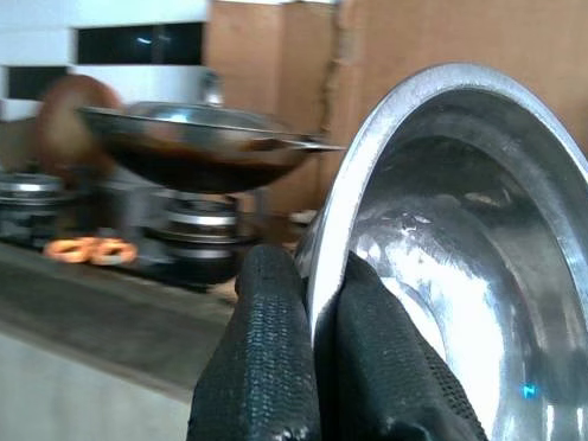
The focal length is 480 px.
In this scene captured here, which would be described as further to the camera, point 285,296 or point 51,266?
point 51,266

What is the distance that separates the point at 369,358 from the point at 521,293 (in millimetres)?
137

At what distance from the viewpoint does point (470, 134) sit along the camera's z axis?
153 millimetres

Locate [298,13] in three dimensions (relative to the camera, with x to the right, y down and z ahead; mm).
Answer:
(6, -377, 879)

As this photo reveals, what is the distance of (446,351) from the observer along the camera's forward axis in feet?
0.554

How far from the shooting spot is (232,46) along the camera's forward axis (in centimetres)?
89.8

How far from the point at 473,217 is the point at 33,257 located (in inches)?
18.83

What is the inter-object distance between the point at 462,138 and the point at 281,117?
31.18 inches

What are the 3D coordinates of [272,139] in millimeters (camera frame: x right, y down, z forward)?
(-26, -94, 558)

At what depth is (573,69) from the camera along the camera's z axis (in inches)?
29.22

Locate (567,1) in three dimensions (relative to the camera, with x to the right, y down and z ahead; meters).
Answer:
(0.399, -0.320, 0.731)

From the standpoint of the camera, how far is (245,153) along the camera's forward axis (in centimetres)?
56.8

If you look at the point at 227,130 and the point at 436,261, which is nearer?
the point at 436,261

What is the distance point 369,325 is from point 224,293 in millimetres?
386

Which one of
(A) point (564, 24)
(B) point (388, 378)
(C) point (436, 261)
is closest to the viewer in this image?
(B) point (388, 378)

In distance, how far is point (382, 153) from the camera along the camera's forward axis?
9.6 cm

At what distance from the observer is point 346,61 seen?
858 millimetres

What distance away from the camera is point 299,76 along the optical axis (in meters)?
0.897

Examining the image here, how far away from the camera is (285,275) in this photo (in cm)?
8.0

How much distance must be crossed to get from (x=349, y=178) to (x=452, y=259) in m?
0.099

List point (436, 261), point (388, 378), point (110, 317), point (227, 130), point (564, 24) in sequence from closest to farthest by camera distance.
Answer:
point (388, 378) → point (436, 261) → point (110, 317) → point (227, 130) → point (564, 24)

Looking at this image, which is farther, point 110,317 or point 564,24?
point 564,24

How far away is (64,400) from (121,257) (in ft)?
0.547
